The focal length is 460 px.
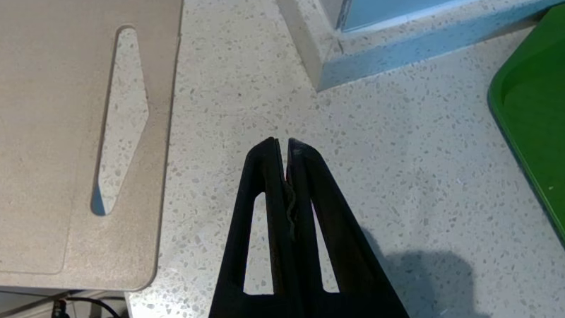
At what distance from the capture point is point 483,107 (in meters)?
0.362

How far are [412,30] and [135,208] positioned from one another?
0.765 feet

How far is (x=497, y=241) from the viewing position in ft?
1.065

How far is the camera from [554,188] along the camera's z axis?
0.338 metres

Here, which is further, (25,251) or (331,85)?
(331,85)

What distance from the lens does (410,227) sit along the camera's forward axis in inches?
12.78

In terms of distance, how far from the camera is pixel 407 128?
351 mm

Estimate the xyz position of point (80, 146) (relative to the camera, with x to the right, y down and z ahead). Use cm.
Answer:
(-15.0, -0.9, 32.5)

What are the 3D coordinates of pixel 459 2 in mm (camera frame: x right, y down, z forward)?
(125, -111, 334)

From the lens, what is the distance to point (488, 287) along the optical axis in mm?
313

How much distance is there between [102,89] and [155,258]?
0.456ft

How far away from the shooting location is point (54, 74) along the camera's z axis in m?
0.342

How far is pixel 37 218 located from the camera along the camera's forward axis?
304mm

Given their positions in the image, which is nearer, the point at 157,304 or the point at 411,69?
the point at 157,304

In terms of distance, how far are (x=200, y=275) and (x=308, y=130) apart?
133 millimetres

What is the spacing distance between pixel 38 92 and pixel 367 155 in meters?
0.257

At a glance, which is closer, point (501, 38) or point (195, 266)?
point (195, 266)

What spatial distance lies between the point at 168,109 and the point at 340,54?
0.438 ft

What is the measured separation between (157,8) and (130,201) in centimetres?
16.5

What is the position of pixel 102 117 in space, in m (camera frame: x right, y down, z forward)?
(-0.137, -0.032, 0.334)

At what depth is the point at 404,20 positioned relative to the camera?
0.327m
